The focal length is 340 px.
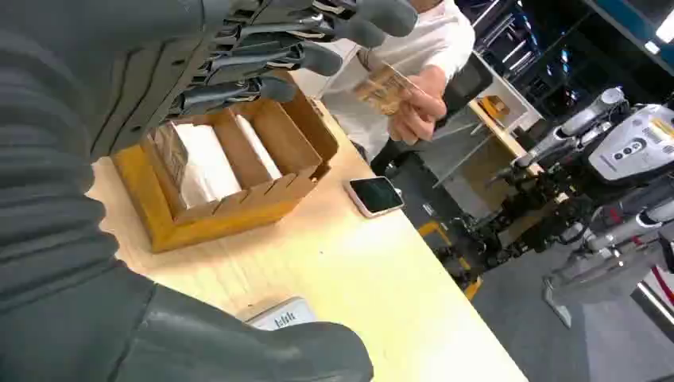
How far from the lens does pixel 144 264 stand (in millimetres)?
296
